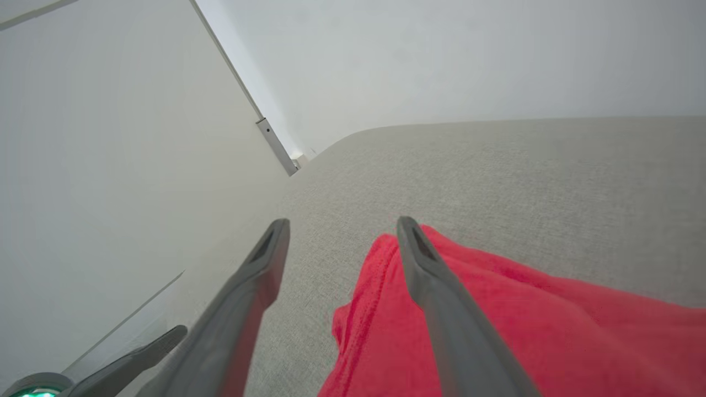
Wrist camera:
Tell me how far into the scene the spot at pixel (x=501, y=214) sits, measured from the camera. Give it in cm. 22.3
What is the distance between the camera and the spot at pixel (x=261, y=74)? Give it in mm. 903
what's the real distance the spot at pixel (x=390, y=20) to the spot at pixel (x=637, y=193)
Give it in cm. 54.8
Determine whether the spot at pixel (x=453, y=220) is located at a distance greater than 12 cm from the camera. Yes.
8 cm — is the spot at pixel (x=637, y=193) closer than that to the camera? No.
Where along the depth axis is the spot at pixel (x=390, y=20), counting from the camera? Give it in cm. 54.4
